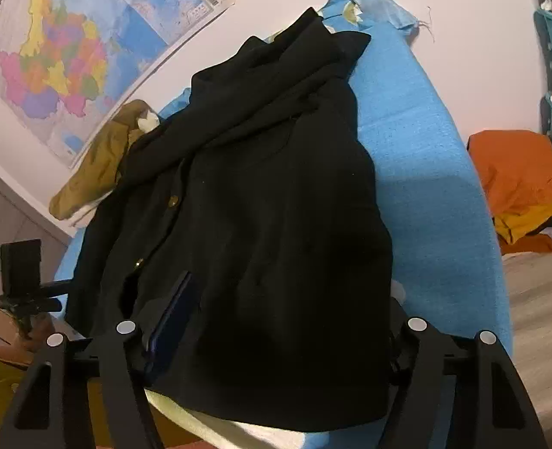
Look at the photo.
distant one of the point at (407, 229), the point at (282, 7) = The point at (282, 7)
line length the point at (148, 379) to the point at (473, 224) = 14.2 centimeters
the point at (441, 281) depth = 9.9 centimeters
measured depth of the point at (69, 97) = 56.4 centimeters
the point at (473, 224) camera depth = 10.0 centimeters
distance from the point at (282, 7) to the point at (407, 229) = 46.2 centimeters
the point at (148, 379) camera depth = 6.0 centimeters
